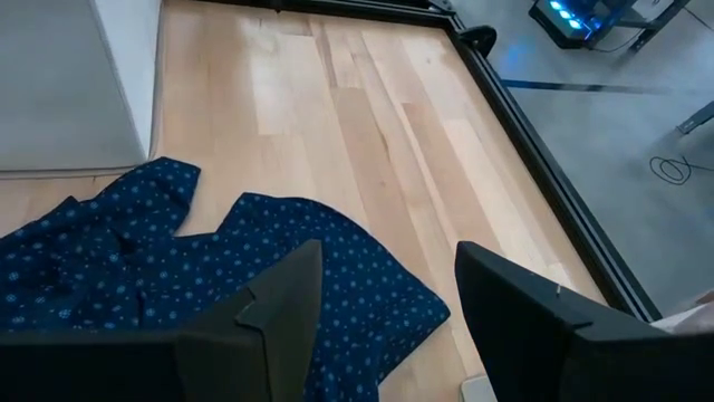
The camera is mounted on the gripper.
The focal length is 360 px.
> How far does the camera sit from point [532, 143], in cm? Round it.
Close to 48 centimetres.
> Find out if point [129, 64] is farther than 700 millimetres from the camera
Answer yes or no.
No.
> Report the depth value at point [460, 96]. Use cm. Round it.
Looks like 53 centimetres.
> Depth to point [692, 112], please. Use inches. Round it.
About 111 inches.
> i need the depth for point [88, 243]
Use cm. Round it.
About 26 centimetres from the camera.
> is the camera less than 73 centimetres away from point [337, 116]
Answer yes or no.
Yes.
